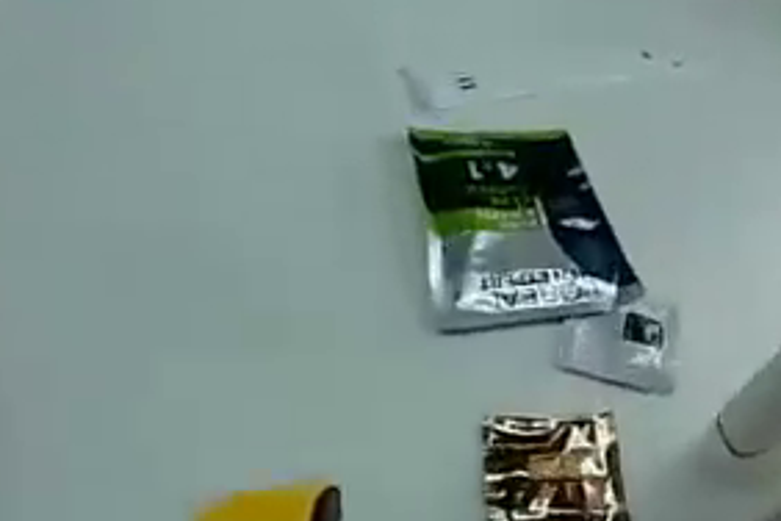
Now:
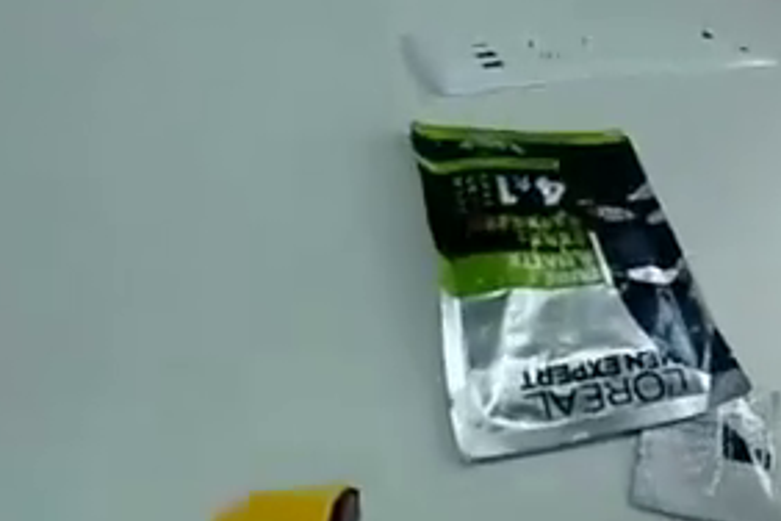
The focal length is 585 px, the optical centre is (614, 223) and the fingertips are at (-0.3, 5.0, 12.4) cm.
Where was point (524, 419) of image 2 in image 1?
[481, 307]
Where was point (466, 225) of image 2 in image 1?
[447, 193]
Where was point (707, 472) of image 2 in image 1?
[611, 348]
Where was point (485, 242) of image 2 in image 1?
[459, 203]
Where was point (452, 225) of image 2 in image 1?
[437, 194]
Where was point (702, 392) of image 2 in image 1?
[609, 296]
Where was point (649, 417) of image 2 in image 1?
[569, 310]
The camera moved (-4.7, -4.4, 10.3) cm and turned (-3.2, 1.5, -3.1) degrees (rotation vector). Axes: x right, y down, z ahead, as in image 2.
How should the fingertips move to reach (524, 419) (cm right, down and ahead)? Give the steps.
In image 1: (481, 307)
Lens distortion: small
Corrected for the turn = (481, 307) rotated by (3.2, -1.5, 3.1) degrees = (462, 267)
Disparity in y = 267 - 419 = -152 px
Pixels from centre = 267 - 223 = 44 px
Depth = (focal length * move down - pixels from centre * move ahead) / disparity = (585 * (-4.4) - 44 * 10.3) / (-152) = (-2574 - 453.2) / (-152) = -3027.2 / (-152) = 19.9 cm
Right of the camera ~ -3.2 cm
Down from the camera ~ 7.0 cm
Offset = (right, down, depth) - fingertips = (-3.2, 7.0, 19.9) - (-0.3, 5.0, 12.4) = (-2.9, 2.0, 7.5) cm
If I closed now, would that point be between the fingertips? no
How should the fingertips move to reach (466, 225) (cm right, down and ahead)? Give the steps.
In image 1: (447, 193)
Lens distortion: small
Corrected for the turn = (447, 193) rotated by (3.2, -1.5, 3.1) degrees = (432, 150)
Disparity in y = 150 - 225 = -75 px
Pixels from centre = 150 - 223 = -73 px
Depth = (focal length * move down - pixels from centre * move ahead) / disparity = (585 * (-4.4) - (-73) * 10.3) / (-75) = (-2574 - (-751.9)) / (-75) = -1822.1 / (-75) = 24.3 cm
Right of the camera ~ -6.3 cm
Down from the camera ~ 0.1 cm
Offset = (right, down, depth) - fingertips = (-6.3, 0.1, 24.3) - (-0.3, 5.0, 12.4) = (-6.0, -4.9, 11.9) cm
If I closed now, would that point be between the fingertips? no
